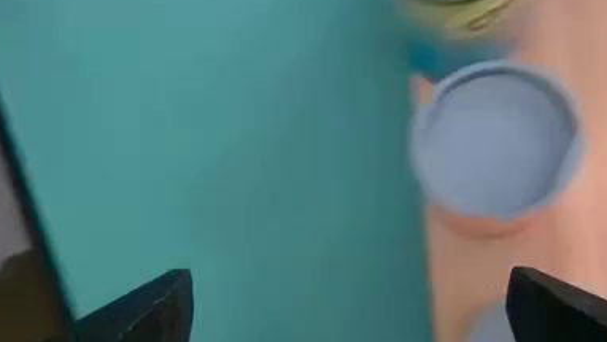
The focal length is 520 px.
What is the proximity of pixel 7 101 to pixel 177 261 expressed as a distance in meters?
0.221

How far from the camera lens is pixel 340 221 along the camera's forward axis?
34.0 centimetres

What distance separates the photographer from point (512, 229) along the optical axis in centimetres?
24.0

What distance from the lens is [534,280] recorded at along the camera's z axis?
95 millimetres

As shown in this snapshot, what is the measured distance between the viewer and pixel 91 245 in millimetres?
392

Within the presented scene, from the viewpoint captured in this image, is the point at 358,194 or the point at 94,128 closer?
the point at 358,194

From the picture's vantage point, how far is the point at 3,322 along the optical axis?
1.315 ft

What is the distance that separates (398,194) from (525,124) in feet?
0.446

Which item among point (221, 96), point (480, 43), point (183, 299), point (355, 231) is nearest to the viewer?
point (183, 299)

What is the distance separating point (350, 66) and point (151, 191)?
0.172 meters

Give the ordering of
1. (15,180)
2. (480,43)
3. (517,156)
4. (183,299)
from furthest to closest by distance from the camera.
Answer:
(15,180), (480,43), (517,156), (183,299)

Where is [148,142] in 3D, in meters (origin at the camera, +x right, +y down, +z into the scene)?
(-0.117, -0.021, 0.398)

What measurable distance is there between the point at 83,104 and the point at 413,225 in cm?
28.1

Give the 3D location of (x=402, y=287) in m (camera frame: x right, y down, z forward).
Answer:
(0.063, 0.073, 0.319)

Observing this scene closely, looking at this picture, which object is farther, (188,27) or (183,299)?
(188,27)

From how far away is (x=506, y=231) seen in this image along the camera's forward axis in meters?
0.243

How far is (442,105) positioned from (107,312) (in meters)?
0.169

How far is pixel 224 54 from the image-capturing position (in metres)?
0.396

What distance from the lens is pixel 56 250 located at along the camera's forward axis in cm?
40.1

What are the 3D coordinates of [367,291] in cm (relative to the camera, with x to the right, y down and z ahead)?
(4.1, 7.7, 32.5)

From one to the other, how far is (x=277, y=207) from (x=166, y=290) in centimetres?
26.5

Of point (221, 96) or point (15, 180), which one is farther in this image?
point (15, 180)

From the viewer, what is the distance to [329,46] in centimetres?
37.3
